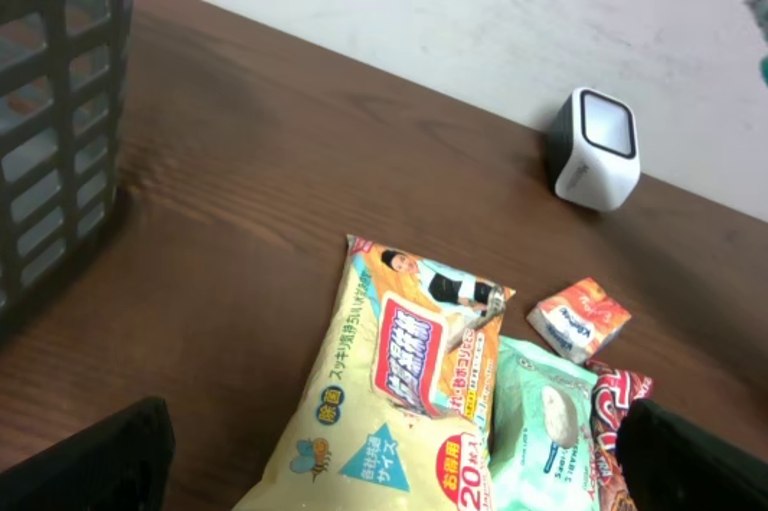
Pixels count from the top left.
- Which half of the photo would you search to find the small box at (579, 317), right or left?
1) right
2) left
- 1
- If the goal is to get the small box at (579, 317) nearer the photo's vertical midline, should I tap its left or right side?
1) left
2) right
- 2
